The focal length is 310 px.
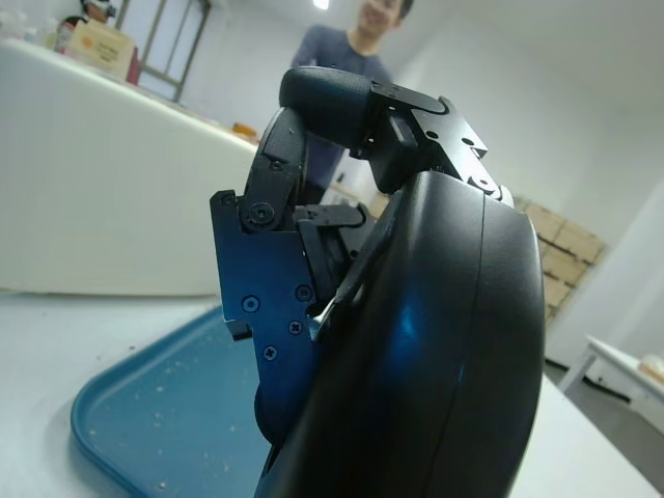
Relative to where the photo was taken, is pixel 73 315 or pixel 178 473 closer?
pixel 178 473

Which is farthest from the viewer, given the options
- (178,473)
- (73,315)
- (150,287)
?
(150,287)

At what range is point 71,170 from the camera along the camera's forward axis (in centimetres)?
20.7

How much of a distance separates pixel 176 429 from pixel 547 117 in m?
3.652

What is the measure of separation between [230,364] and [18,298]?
145 millimetres

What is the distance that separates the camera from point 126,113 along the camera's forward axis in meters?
0.210

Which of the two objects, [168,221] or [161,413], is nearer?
[161,413]

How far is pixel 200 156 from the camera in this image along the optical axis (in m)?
0.261

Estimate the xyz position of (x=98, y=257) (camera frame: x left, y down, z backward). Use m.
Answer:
(0.180, 0.010, -0.249)

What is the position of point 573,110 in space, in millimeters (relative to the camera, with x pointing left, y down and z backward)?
(-2297, -1240, -2837)

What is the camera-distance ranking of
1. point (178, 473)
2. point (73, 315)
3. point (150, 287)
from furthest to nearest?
point (150, 287) > point (73, 315) > point (178, 473)

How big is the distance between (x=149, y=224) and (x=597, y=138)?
12.762ft

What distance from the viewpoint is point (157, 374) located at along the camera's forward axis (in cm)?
19.4

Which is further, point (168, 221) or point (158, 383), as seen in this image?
point (168, 221)

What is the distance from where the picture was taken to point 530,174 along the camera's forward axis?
2932 mm

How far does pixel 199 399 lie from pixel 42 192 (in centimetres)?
17.0

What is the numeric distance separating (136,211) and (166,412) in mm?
155

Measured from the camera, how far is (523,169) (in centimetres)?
292.5

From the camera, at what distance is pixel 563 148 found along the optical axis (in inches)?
113.98

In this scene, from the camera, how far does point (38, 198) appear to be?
0.667 feet

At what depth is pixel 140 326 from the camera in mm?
229

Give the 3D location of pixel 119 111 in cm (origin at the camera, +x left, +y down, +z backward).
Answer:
(13.6, -8.9, -20.7)

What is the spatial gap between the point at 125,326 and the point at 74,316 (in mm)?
31
